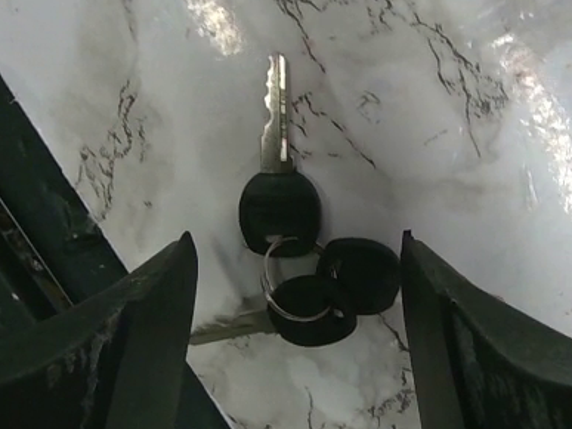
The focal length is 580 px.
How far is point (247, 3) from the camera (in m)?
0.15
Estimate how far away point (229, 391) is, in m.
0.18
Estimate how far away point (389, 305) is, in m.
0.16
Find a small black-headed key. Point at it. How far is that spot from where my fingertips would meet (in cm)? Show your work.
Where the fingertips would meet: pixel (296, 253), depth: about 14.9 cm
Small black-headed key: pixel (278, 206), depth: about 15.7 cm
Forward = object depth - fingertip depth = 15.7 - 14.9 = 0.8 cm
Right of the fingertips: about -0.5 cm
Down from the fingertips: about -1.2 cm
Total distance = sqrt(forward^2 + right^2 + down^2) = sqrt(0.8^2 + (-0.5)^2 + (-1.2)^2) = 1.5 cm
